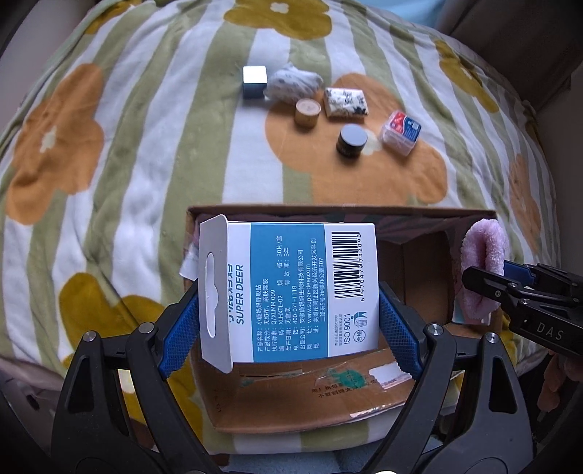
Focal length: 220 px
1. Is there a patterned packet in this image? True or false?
True.
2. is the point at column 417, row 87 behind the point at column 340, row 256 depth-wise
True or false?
True.
